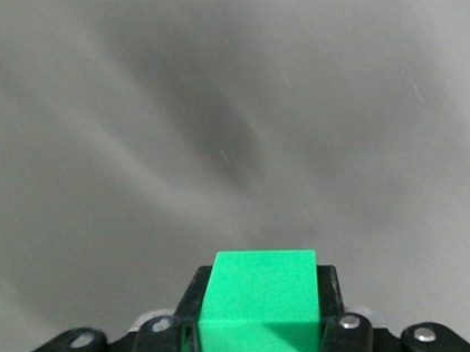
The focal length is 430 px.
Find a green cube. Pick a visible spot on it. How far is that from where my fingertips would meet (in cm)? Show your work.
Where the fingertips would meet: pixel (267, 309), depth ≈ 16.4 cm
Green cube: pixel (260, 319), depth ≈ 12.1 cm
Forward = object depth − fingertip depth = 12.1 − 16.4 = -4.3 cm
Right of the fingertips ≈ 0.1 cm
Down from the fingertips ≈ -1.4 cm
Total distance = √(forward² + right² + down²) = √((-4.3)² + 0.1² + (-1.4)²) = 4.5 cm
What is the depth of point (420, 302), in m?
0.23
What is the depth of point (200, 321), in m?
0.12
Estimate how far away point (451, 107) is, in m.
0.18
